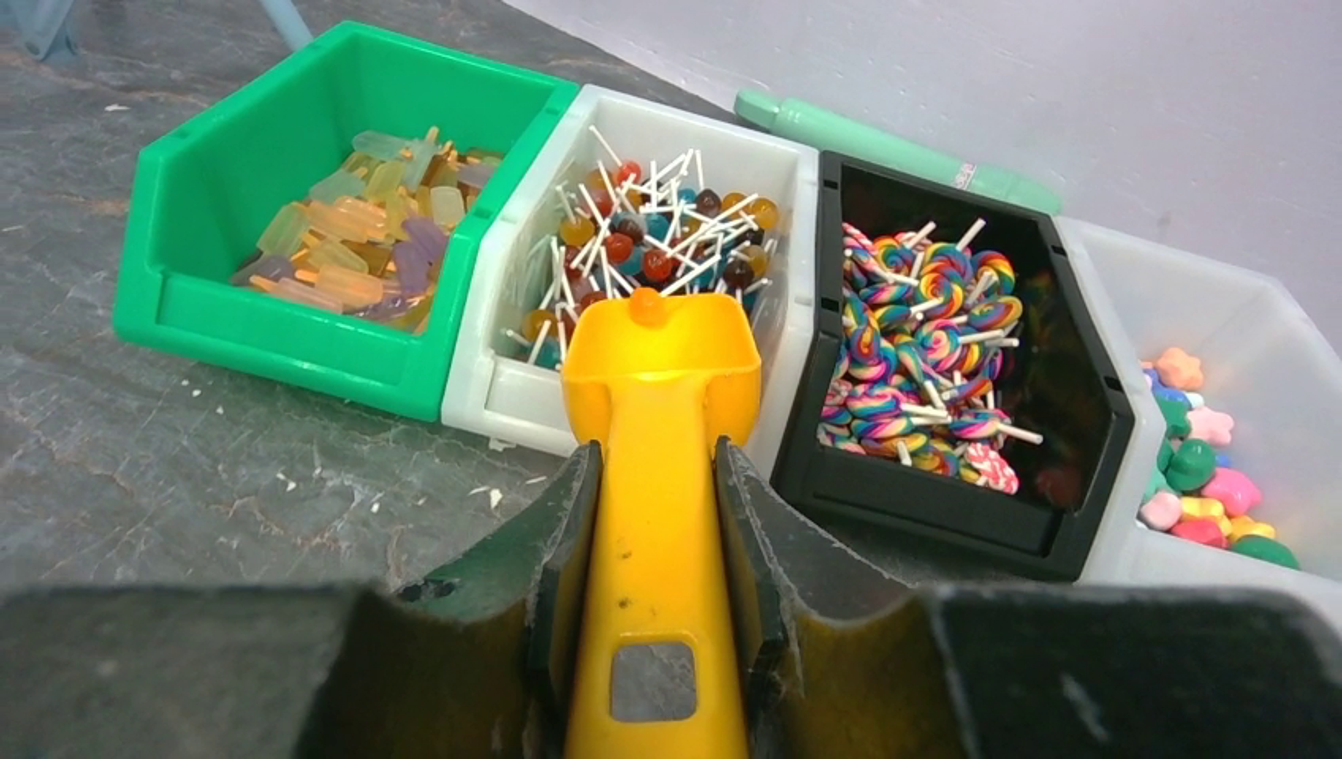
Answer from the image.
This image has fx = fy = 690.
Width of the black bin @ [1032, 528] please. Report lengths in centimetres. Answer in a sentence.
In reality, the black bin @ [1032, 528] is 11.9 centimetres wide.
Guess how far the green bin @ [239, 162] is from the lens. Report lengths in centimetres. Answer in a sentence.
From the lens, the green bin @ [239, 162] is about 26.7 centimetres away.
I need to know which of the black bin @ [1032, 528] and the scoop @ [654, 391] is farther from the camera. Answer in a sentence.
When the black bin @ [1032, 528] and the scoop @ [654, 391] are compared by camera distance, the farther is the black bin.
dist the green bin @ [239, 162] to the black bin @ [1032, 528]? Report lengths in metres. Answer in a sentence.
The segment joining the green bin @ [239, 162] and the black bin @ [1032, 528] has a length of 0.334 metres.
